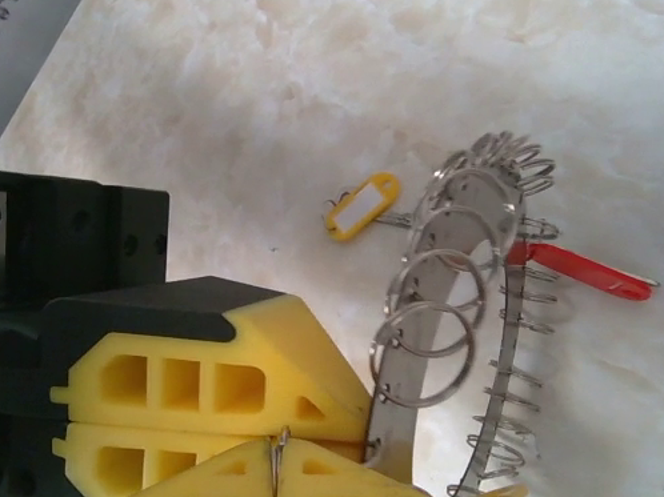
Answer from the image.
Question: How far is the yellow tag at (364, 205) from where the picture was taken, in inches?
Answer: The yellow tag at (364, 205) sits about 11.7 in away.

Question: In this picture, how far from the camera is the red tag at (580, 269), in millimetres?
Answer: It's about 228 mm away.

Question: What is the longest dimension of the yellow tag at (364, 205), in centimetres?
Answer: Looks like 4.8 cm.

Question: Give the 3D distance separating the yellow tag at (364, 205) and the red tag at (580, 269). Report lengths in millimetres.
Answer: The distance is about 114 mm.

